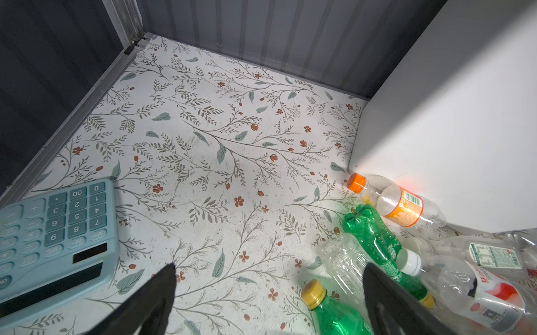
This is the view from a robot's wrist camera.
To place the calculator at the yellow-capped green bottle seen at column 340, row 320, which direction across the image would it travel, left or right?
Right
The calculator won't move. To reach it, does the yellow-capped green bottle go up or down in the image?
Up
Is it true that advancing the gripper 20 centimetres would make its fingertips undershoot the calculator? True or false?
False
